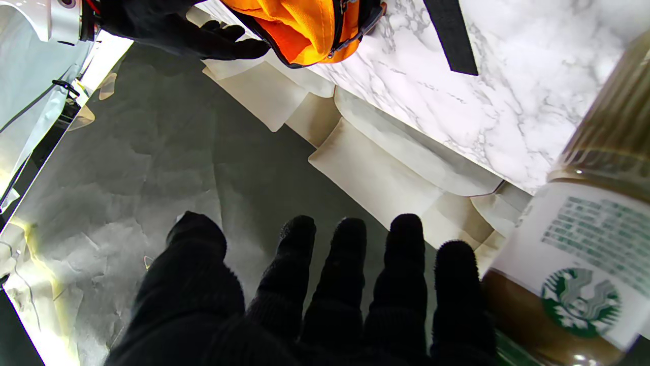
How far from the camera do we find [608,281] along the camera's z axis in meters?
0.09

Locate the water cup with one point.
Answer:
(579, 244)

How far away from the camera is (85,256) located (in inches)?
32.95

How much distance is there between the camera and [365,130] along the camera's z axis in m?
0.69

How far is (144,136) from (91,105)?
0.28 m

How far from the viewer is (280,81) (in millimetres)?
791

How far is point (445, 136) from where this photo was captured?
38.0cm

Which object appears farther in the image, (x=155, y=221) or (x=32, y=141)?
(x=32, y=141)

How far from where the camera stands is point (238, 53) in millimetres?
367

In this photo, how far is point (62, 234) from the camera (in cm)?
87.5

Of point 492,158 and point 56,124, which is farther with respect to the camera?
point 56,124

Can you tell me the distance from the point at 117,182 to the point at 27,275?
479mm

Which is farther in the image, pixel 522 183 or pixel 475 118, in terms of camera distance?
pixel 522 183

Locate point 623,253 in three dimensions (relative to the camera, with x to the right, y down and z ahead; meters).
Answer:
(0.099, 0.019, 0.088)

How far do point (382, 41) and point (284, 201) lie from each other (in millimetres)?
479

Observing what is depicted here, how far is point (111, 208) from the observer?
826mm

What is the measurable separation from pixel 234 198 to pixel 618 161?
2.313 feet

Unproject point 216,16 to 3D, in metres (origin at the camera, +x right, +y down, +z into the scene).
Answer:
(-0.240, -0.412, 0.641)
